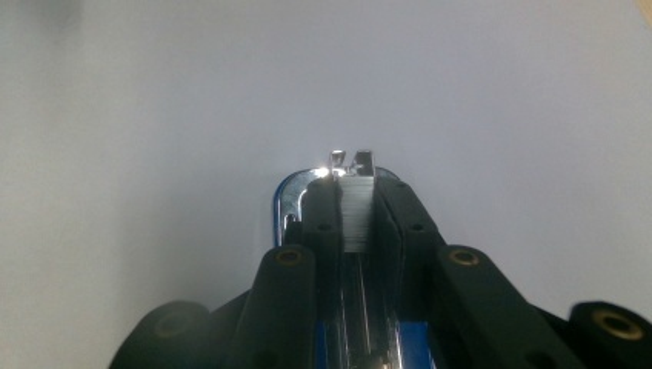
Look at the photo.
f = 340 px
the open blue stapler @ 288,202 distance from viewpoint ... 5.0 in
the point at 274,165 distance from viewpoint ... 6.0 in
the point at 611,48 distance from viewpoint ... 7.5 in
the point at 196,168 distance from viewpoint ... 5.9 in
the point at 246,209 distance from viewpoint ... 5.7 in
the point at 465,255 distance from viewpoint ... 2.7 in
